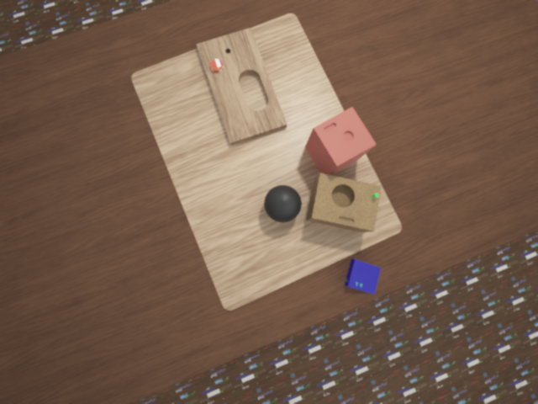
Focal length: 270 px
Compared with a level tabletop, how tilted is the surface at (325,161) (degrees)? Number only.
90
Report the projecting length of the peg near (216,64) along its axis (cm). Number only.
0.6
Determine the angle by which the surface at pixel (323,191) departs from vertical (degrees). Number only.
90
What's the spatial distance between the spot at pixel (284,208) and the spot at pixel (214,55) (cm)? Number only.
29.2
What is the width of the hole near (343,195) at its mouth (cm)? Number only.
3.4
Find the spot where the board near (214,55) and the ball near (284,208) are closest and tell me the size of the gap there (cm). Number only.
9.5
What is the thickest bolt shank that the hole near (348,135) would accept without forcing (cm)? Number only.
1.4
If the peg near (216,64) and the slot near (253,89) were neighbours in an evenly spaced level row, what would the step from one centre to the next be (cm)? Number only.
7.4
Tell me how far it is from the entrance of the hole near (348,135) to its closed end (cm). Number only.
0.3
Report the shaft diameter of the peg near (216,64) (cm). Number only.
2.1
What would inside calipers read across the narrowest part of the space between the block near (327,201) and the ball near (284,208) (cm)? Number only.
1.5
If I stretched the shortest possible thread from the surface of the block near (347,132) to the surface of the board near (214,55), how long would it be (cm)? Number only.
4.5
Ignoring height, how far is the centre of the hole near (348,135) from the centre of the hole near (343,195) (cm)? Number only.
7.9
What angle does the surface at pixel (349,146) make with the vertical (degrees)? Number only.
90
